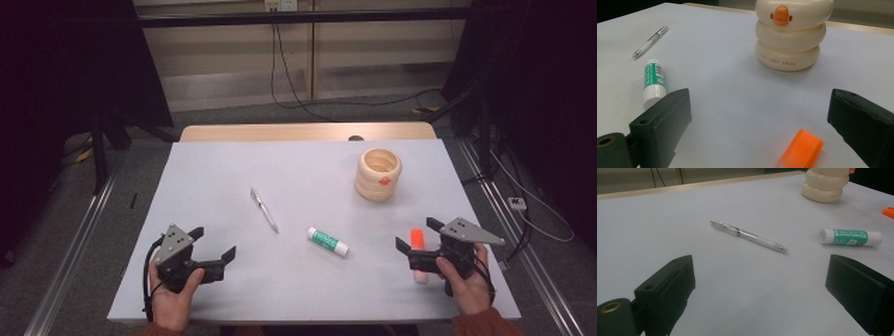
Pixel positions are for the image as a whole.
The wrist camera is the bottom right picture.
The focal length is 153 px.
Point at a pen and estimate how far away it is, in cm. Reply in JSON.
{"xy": [749, 236], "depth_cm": 25.3}
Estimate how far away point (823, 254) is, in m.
0.241
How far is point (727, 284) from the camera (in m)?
0.188
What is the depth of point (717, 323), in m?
0.153
